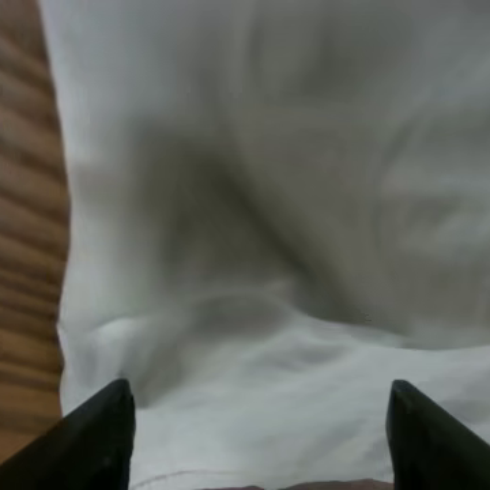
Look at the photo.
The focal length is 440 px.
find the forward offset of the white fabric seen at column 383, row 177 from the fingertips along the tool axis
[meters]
0.010 m
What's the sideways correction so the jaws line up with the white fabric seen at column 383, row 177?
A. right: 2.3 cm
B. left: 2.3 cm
A
